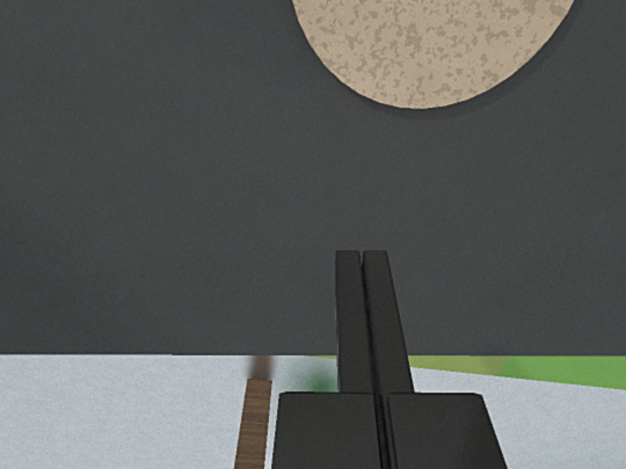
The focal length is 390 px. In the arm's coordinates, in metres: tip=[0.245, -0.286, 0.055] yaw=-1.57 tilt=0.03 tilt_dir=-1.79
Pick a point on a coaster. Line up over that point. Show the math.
Coaster: at (432, 5)
Spot straight below the gripper: (343, 151)
Error right in the picture ≈ 0.030 m
Error up in the picture ≈ 0.058 m
Picture right, in the arm's axes = (cos(yaw), sin(yaw)) = (cos(-1.57), sin(-1.57)) = (0.001, -1.000)
Picture up, in the arm's axes = (-sin(yaw), cos(yaw)) = (1.000, 0.001)
Move = error right × picture right + error up × picture up = 0.030 × (0.001, -1.000) + 0.058 × (1.000, 0.001) = (0.058, -0.030) m
Goal = tip + move = (0.245, -0.286) + (0.058, -0.030) = (0.303, -0.316) m
Length of the move = √(0.058² + (-0.030)²) = 0.065 m
Already lined up (within 0.02 m)? 0.065 ≥ 0.02, so no
